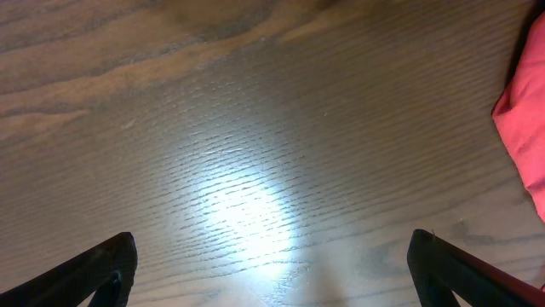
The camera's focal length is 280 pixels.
Relative to the gripper's fingertips, the fabric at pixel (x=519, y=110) is positioned 0.176 meters right, 0.018 meters up and 0.118 meters forward.
